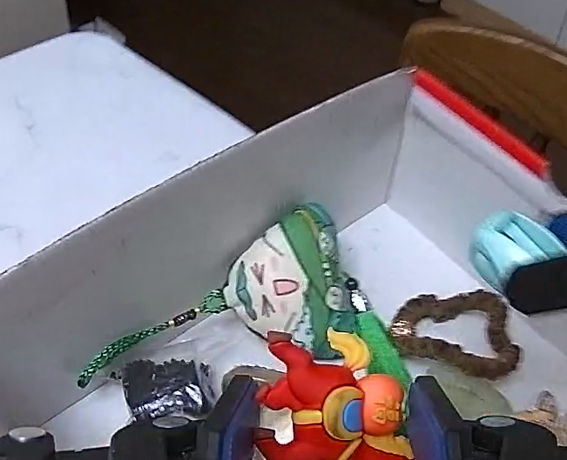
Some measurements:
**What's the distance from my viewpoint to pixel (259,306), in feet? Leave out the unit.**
1.1

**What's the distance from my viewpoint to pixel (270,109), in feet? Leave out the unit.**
5.5

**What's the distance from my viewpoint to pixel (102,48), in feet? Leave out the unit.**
1.8

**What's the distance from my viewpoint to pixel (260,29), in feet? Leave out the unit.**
6.3

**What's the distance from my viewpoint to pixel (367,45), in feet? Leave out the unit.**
6.3

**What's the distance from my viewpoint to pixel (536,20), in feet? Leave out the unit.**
5.9

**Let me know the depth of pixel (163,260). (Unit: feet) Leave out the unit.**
1.0

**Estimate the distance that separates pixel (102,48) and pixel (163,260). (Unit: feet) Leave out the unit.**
1.0

